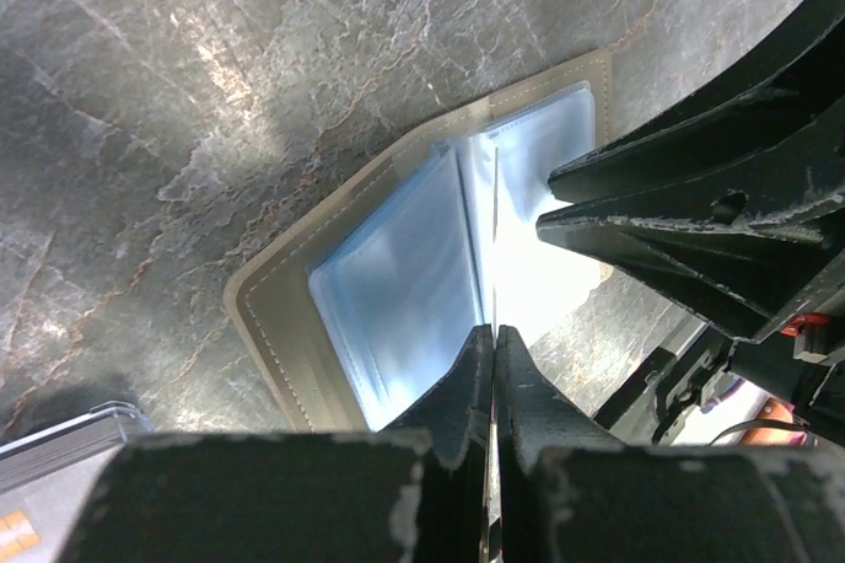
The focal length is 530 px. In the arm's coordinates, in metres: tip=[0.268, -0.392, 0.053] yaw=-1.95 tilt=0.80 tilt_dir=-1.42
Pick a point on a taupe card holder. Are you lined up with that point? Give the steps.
Taupe card holder: pixel (267, 299)
Where the gripper would land if it went straight down: (422, 286)
Offset right in the image ≈ -0.045 m
Offset up in the image ≈ 0.011 m, after correcting for the viewing angle (in raw pixels, the point is below the landing spot)
Image right, in the arm's axes = (cos(yaw), sin(yaw)) = (cos(-1.95), sin(-1.95)) = (-0.370, -0.929)
Image up, in the arm's axes = (-sin(yaw), cos(yaw)) = (0.929, -0.370)
Move = offset right · image right + offset up · image up = -0.045 · (-0.370, -0.929) + 0.011 · (0.929, -0.370) = (0.027, 0.038) m
Goal = tip + move = (0.268, -0.392) + (0.027, 0.038) = (0.295, -0.354) m
Distance to move = √(0.027² + 0.038²) = 0.047 m
Lined up (within 0.02 m)? 0.047 ≥ 0.02, so no
